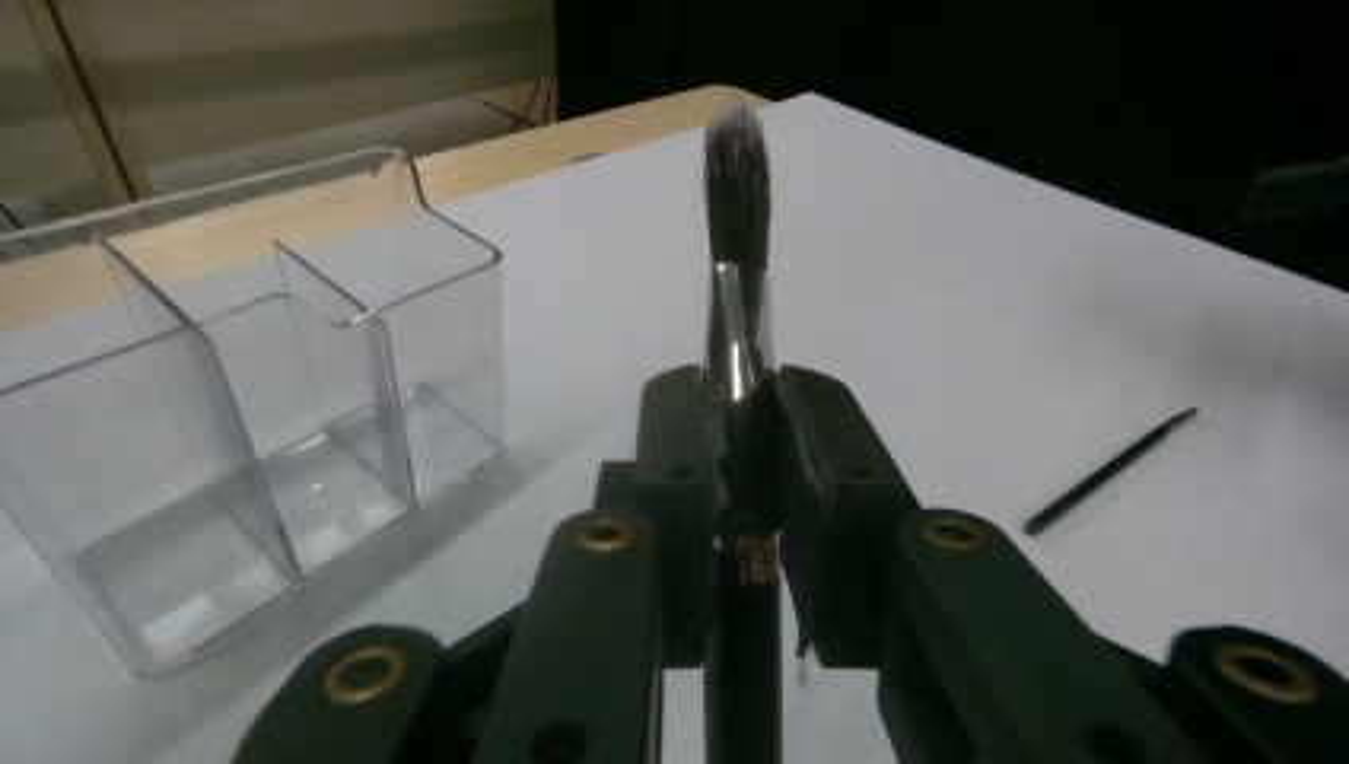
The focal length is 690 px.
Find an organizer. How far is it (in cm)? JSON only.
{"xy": [249, 358], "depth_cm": 16.0}
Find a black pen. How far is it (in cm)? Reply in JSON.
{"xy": [1064, 501], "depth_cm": 28.0}
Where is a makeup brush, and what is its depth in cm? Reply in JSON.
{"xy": [742, 676], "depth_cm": 9.1}
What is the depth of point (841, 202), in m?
0.478
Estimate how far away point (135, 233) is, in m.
0.179
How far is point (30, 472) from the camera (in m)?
0.137
